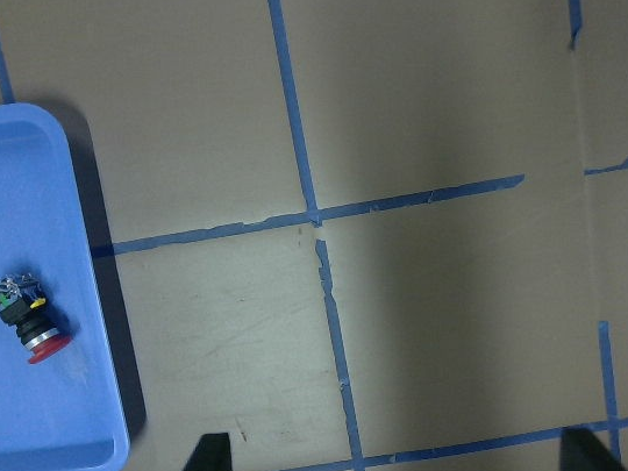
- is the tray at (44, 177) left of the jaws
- yes
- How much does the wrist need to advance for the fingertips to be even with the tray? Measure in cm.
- approximately 32 centimetres
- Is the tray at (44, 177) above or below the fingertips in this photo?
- above
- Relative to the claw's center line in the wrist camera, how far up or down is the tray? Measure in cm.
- up by 9 centimetres
